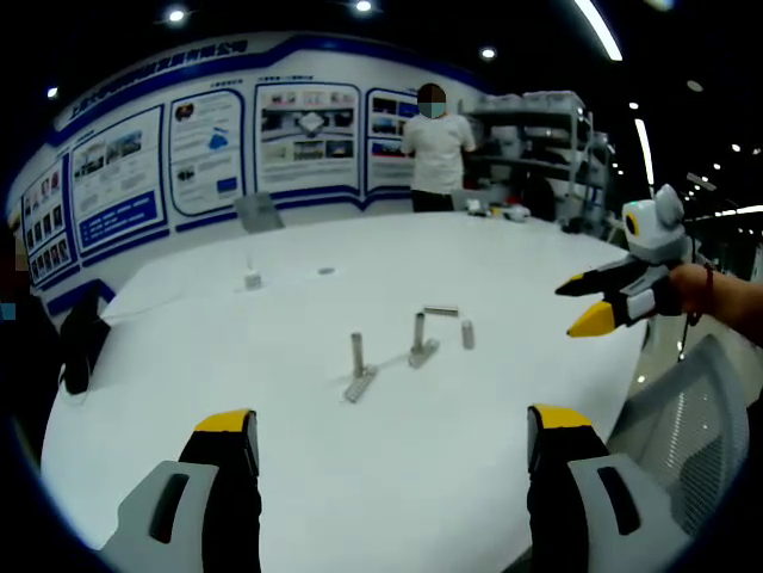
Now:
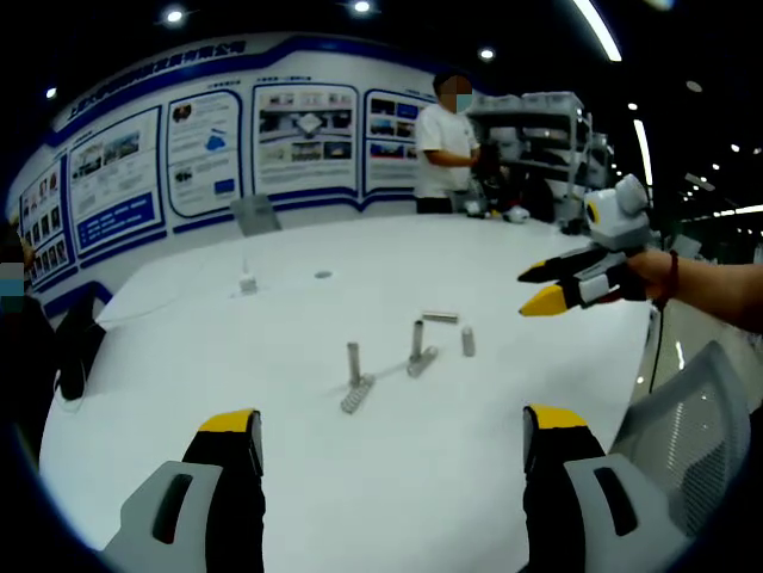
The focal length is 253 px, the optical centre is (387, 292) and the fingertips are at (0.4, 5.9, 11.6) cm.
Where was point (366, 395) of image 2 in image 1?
[369, 385]
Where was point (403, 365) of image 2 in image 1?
[405, 357]
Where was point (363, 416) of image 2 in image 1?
[365, 405]
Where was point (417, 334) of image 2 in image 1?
[419, 326]
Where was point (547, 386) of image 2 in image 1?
[545, 379]
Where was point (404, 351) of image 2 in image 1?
[406, 343]
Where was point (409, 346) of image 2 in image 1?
[410, 338]
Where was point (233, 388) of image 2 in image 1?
[235, 382]
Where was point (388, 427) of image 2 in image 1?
[390, 416]
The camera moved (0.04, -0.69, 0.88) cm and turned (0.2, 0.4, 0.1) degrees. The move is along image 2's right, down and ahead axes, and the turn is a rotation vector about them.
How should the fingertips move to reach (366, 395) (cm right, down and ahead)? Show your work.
Same point in image 1: (369, 385)
Lens distortion: small
With the camera's turn undone = (369, 385) rotated by (-0.2, -0.4, -0.1) degrees = (367, 386)
Disparity in y = 386 − 395 = -9 px, too small to triangulate
Depth ≈ 26.7 cm
Right of the camera ≈ -2.3 cm
Down from the camera ≈ 11.6 cm
Offset = (right, down, depth) − fingertips = (-2.3, 11.6, 26.7) − (0.4, 5.9, 11.6) = (-2.7, 5.7, 15.1) cm
Between the fingers? no
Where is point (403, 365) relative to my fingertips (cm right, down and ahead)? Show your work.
Same point in image 1: (405, 357)
Lens distortion: small
With the camera's turn undone = (405, 357) rotated by (-0.2, -0.4, -0.1) degrees = (403, 358)
Disparity in y = 358 − 365 = -7 px, too small to triangulate
Depth ≈ 31.2 cm
Right of the camera ≈ 2.0 cm
Down from the camera ≈ 9.4 cm
Offset = (right, down, depth) − fingertips = (2.0, 9.4, 31.2) − (0.4, 5.9, 11.6) = (1.6, 3.5, 19.6) cm
Between the fingers? no
